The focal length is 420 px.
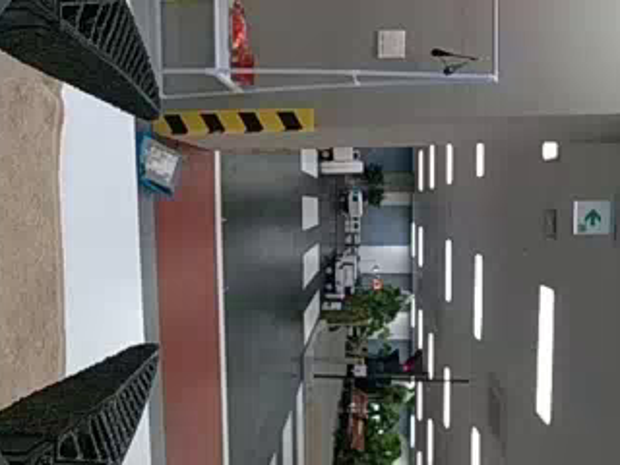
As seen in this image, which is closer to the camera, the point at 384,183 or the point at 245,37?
the point at 245,37

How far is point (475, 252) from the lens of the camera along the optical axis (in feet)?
21.27

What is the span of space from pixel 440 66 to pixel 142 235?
159.4 centimetres

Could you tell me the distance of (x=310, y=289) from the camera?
24.803 ft

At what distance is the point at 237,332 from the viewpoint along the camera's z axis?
359.8 centimetres

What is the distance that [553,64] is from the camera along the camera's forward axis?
1.78 meters

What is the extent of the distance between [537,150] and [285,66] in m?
3.11

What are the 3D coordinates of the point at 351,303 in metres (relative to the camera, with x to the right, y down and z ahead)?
(0.948, 1.587, 9.407)

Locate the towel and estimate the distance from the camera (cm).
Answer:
[22,233], 31.6 cm

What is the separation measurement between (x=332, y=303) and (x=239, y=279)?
19.901ft

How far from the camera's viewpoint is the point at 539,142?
2.48 meters

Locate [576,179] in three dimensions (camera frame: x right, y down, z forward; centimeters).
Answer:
(212.3, -42.5, 322.0)

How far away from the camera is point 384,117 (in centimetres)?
191.8

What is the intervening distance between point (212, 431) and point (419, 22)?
2948 millimetres

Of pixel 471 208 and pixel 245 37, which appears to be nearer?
pixel 245 37

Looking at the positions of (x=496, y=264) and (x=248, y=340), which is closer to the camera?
(x=248, y=340)

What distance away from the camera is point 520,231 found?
4.50 m

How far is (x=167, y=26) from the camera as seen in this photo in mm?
2022
